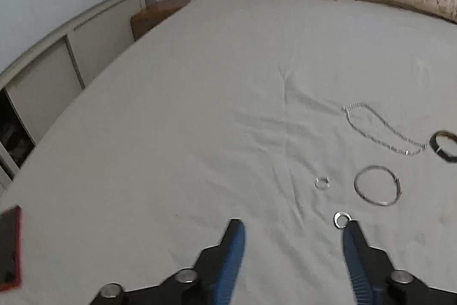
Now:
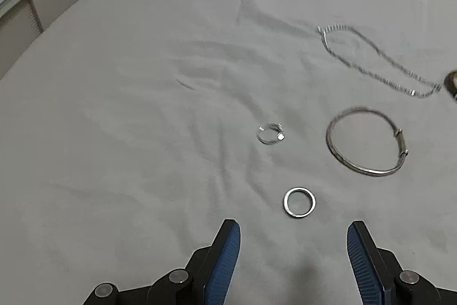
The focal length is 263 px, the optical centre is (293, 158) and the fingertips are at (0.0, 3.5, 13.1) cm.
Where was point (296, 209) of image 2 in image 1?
[341, 225]
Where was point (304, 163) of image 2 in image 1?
[343, 200]
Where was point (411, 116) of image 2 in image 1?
[405, 169]
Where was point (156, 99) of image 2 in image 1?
[243, 159]
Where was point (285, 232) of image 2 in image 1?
[336, 239]
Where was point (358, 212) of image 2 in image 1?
[374, 225]
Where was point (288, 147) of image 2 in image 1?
[333, 191]
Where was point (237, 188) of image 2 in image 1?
[308, 215]
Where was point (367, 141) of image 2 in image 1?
[378, 185]
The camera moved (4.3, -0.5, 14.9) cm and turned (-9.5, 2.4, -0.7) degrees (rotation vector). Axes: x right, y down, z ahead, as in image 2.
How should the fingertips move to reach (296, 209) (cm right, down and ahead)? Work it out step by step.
In image 1: (341, 225)
Lens distortion: too large to triangulate
Depth by eye ≈ 17.1 cm
Right of the camera = (x - centre x) · depth / focal length = (296 - 293) · 17.1 / 263 = 0.2 cm
Down from the camera = (y - centre y) · depth / focal length = (209 - 158) · 17.1 / 263 = 3.3 cm
Offset = (right, down, depth) - fingertips = (0.2, 3.3, 17.1) - (0.0, 3.5, 13.1) = (0.2, -0.2, 4.0) cm
If I closed now, would that point be between the fingertips? no
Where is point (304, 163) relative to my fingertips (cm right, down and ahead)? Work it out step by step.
In image 1: (343, 200)
Lens distortion: too large to triangulate
Depth by eye ≈ 19.2 cm
Right of the camera = (x - centre x) · depth / focal length = (304 - 293) · 19.2 / 263 = 0.8 cm
Down from the camera = (y - centre y) · depth / focal length = (163 - 158) · 19.2 / 263 = 0.4 cm
Offset = (right, down, depth) - fingertips = (0.8, 0.4, 19.2) - (0.0, 3.5, 13.1) = (0.8, -3.1, 6.1) cm
If I closed now, would that point be between the fingertips? no
